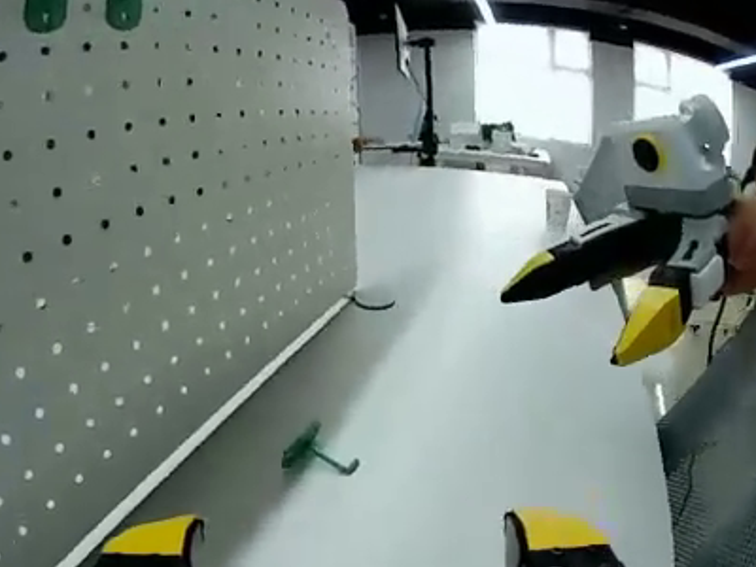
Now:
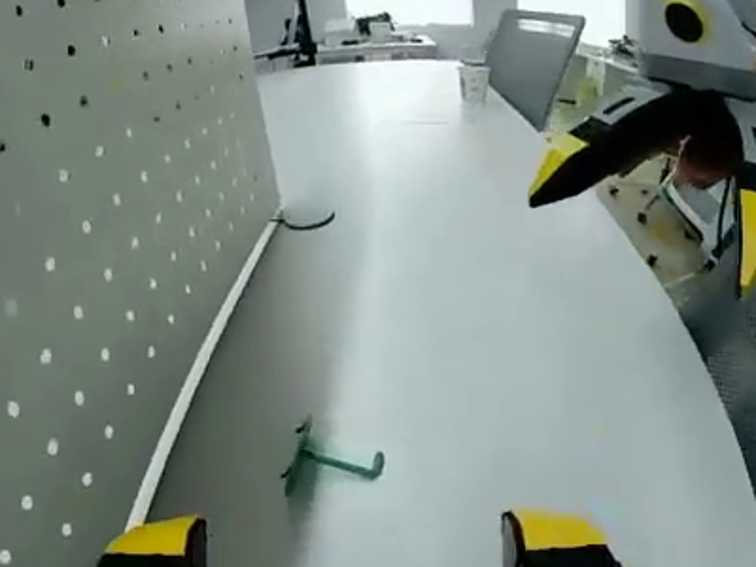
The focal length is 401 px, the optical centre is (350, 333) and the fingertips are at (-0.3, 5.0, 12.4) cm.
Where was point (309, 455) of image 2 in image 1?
[310, 447]
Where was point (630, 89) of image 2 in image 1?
[612, 216]
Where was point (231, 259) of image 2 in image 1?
[292, 324]
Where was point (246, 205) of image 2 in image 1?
[325, 279]
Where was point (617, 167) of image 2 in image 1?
[585, 280]
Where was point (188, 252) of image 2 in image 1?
[257, 310]
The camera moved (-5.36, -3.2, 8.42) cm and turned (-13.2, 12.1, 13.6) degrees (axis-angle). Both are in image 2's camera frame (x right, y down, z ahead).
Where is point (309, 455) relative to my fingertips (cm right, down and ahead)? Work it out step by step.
Match in image 1: (310, 447)
Lens distortion: small
Corrected for the turn = (310, 447) rotated by (13.2, -12.1, -13.6) degrees = (243, 371)
Parallax in y = 371 - 455 = -84 px
Pixels from centre = 371 - 333 = 38 px
Depth = (focal length * move down - pixels from centre * move ahead) / parallax = (401 * (-3.2) - 38 * 8.42) / (-84) = (-1283.2 - 319.96) / (-84) = -1603.16 / (-84) = 19.1 cm
Right of the camera ~ -2.0 cm
Down from the camera ~ 6.0 cm
From the fingertips = (right, down, depth) - fingertips = (-2.0, 6.0, 19.1) - (-0.3, 5.0, 12.4) = (-1.7, 1.0, 6.7) cm
Would closing now pinch that exact spot? no
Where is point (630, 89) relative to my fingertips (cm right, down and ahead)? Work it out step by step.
Match in image 1: (612, 216)
Lens distortion: too large to triangulate
Depth ~ 16.2 cm
Right of the camera ~ 16.8 cm
Down from the camera ~ -14.6 cm
From the fingertips = (right, down, depth) - fingertips = (16.8, -14.6, 16.2) - (-0.3, 5.0, 12.4) = (17.1, -19.6, 3.8) cm
Would closing now pinch that exact spot? no
